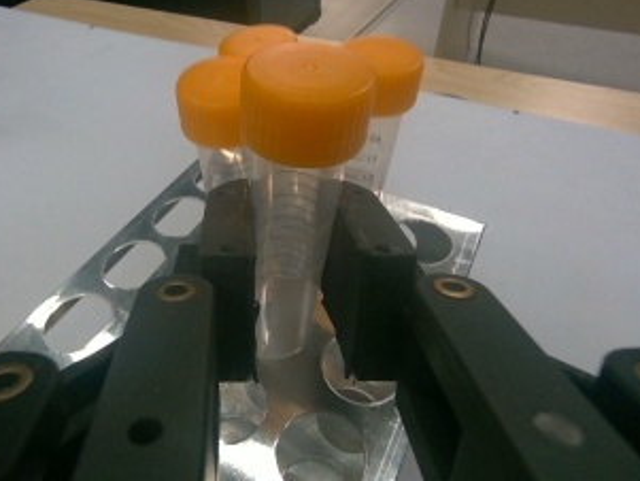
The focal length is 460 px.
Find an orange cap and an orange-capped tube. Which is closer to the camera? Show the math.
Orange cap: pixel (392, 54), depth ≈ 10.8 cm
Orange-capped tube: pixel (300, 188), depth ≈ 7.5 cm
Comparison: 7.5 < 10.8
Closer: orange-capped tube
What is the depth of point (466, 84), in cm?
38.5
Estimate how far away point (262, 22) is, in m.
1.615
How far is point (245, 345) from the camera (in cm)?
8.0
